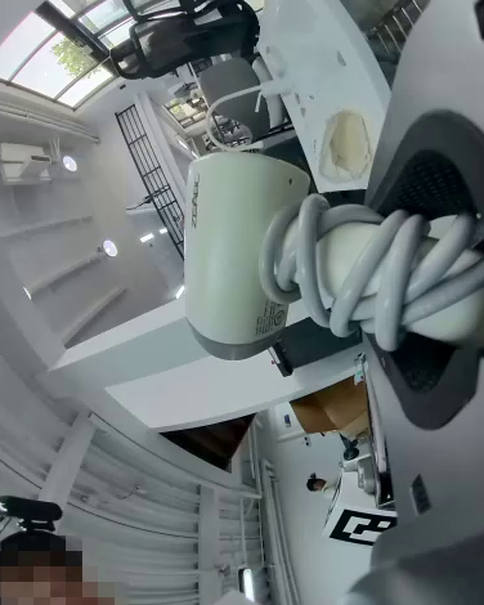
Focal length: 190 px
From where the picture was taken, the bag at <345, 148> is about 15.8 inches away.
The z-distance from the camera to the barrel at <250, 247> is 3.9 inches.
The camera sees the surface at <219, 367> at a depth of 67.7 inches.
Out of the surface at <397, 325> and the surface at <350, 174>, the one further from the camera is the surface at <350, 174>.
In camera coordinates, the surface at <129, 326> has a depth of 37.6 inches.
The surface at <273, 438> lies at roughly 142.9 inches from the camera.
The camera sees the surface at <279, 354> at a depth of 44.9 inches.
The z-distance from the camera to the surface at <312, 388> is 52.5 inches.
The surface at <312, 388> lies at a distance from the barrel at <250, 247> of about 58.6 inches.
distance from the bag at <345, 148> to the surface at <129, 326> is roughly 46.5 inches
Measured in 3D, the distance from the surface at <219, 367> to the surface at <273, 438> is 119.1 inches.
